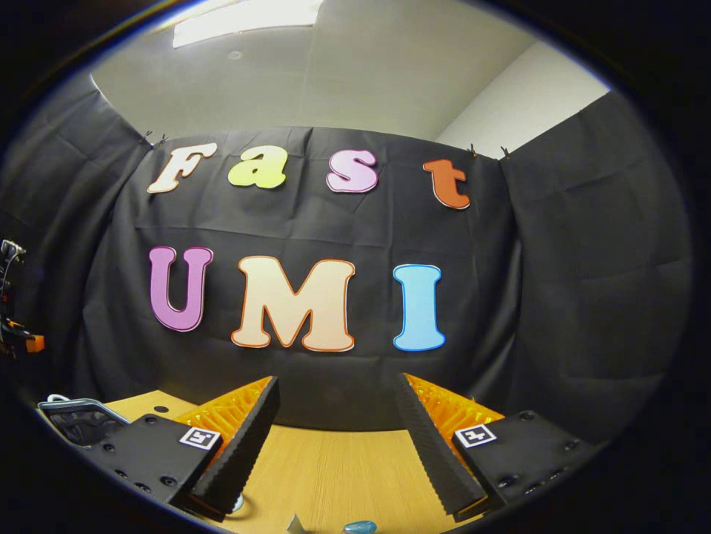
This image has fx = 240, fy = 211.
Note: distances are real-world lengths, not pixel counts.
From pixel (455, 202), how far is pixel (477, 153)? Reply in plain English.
My estimate is 19.7 inches.
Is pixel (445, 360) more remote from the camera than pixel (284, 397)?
yes
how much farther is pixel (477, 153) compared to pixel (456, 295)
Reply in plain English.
About 10.6 inches further away.
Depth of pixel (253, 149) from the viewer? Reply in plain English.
Approximately 34.2 inches.
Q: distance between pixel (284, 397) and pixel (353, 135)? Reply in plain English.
Around 49.2 inches.
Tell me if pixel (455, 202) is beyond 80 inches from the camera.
no
